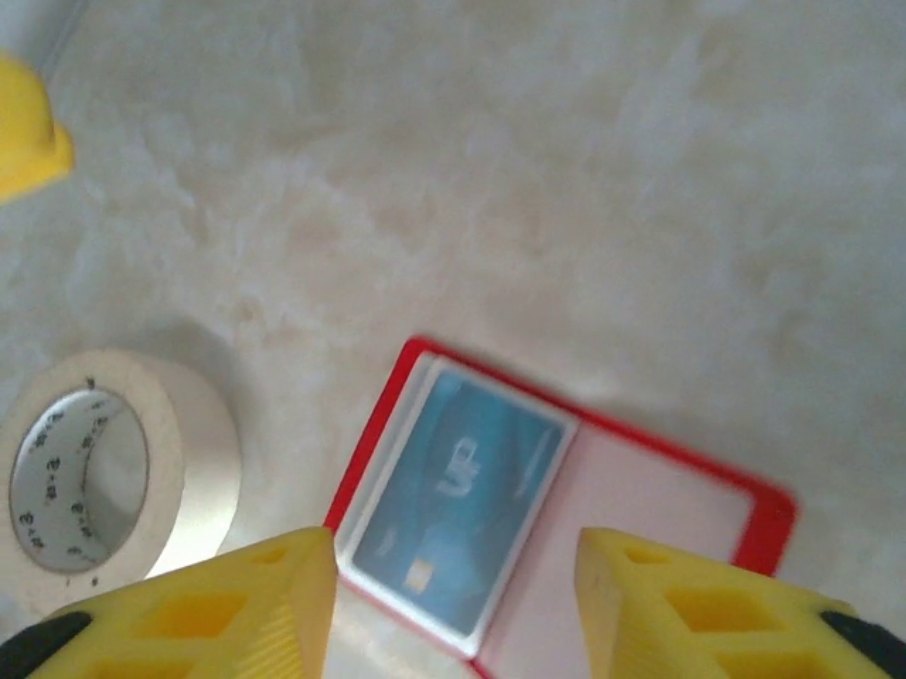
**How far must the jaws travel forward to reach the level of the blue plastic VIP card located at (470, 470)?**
That'd be 10.2 centimeters.

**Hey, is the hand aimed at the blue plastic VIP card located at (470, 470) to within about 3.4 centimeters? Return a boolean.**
False

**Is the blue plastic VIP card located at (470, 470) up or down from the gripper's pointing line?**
You'd move down.

